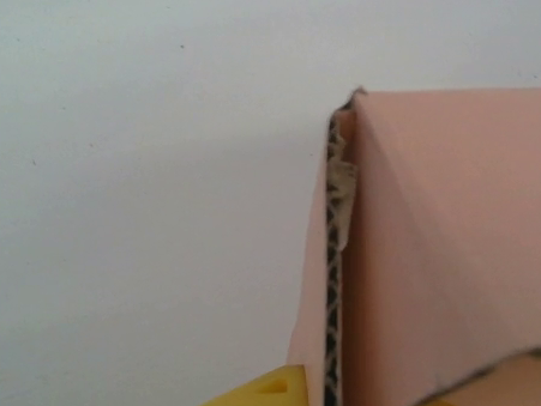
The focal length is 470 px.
Operator: The surface at (433, 62) is how far from the camera?
Robot: roughly 0.237 m
Operator: What distance separates the surface at (131, 228) from the camera?
Robot: roughly 0.159 m
Operator: Camera distance of the surface at (245, 67)?
Robot: roughly 0.214 m
Operator: Which is closer to where the photo was taken from, the surface at (82, 119) or the surface at (68, 222)?
Robot: the surface at (68, 222)
Operator: please estimate depth for the surface at (34, 59)
Robot: roughly 0.200 m
Operator: Looking at this photo, what's the depth of the surface at (90, 134)?
Robot: roughly 0.180 m
Operator: What's the straight distance from the surface at (433, 62) over to the surface at (131, 228)?
Robot: roughly 0.171 m
